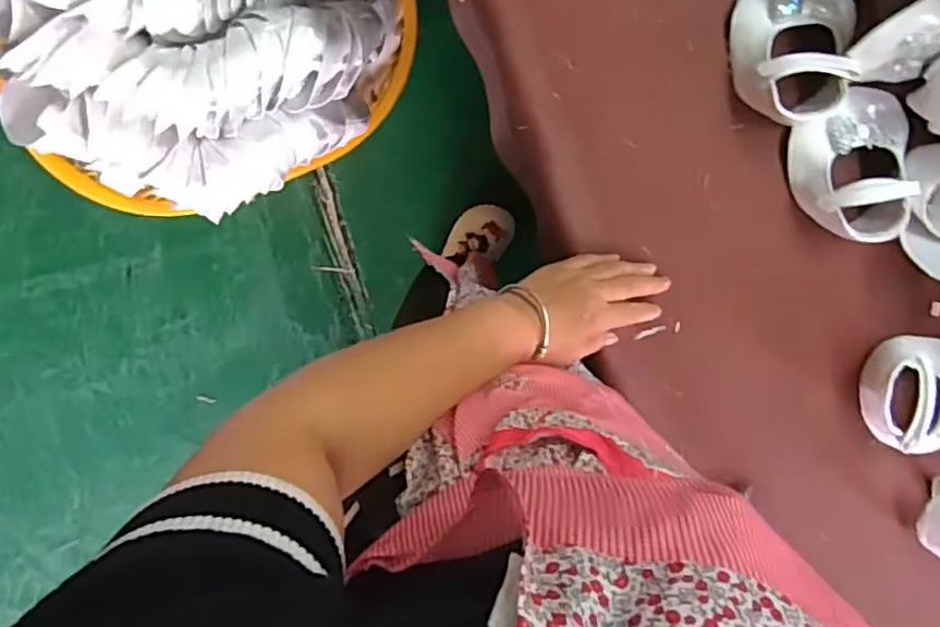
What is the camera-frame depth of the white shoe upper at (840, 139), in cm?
61.4
